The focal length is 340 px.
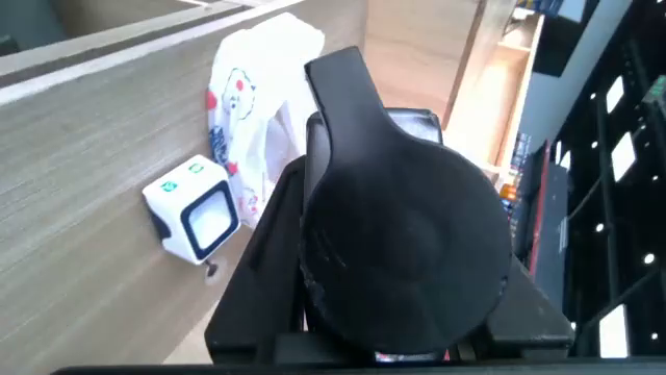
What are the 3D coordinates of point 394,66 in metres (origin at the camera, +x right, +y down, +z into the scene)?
(0.158, -0.298, 0.847)

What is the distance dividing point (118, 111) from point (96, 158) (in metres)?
0.05

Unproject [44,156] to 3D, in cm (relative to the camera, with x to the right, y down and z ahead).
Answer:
(-26.1, -2.6, 30.6)

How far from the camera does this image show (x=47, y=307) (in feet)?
1.18

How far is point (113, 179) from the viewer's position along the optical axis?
37.6cm

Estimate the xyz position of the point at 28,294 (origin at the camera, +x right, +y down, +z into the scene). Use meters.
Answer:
(-0.304, 0.109, 0.339)

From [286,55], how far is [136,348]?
479 mm

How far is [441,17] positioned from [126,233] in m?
0.72

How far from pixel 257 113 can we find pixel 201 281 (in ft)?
1.09

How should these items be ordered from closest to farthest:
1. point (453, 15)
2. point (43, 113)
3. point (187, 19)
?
point (43, 113)
point (187, 19)
point (453, 15)

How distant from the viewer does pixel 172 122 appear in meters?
0.42

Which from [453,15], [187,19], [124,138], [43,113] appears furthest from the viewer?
[453,15]

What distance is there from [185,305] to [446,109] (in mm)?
714

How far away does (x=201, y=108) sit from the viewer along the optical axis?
451mm

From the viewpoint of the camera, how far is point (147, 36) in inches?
15.99

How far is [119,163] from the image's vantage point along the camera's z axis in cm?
37.5

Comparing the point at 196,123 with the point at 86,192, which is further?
the point at 196,123

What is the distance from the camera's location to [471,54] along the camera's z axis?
0.76m

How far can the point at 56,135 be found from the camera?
31.0cm

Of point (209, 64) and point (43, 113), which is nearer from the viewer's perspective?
point (43, 113)

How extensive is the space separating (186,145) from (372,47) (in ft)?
1.88

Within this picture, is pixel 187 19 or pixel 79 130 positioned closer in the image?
pixel 79 130

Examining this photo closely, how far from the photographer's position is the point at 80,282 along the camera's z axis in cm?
38.5
